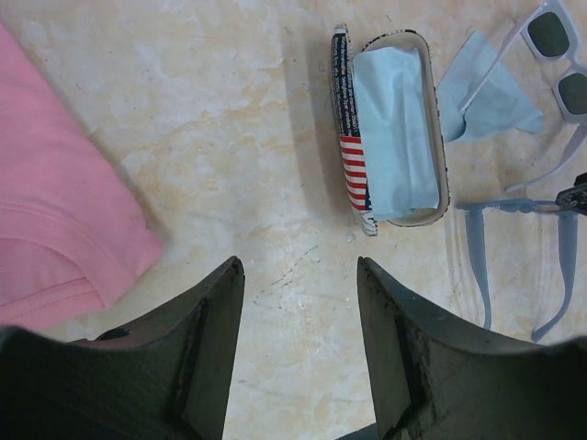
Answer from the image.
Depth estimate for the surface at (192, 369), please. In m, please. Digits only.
0.081
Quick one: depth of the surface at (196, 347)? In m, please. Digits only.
0.084
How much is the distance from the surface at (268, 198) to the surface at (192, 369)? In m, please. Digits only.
0.202
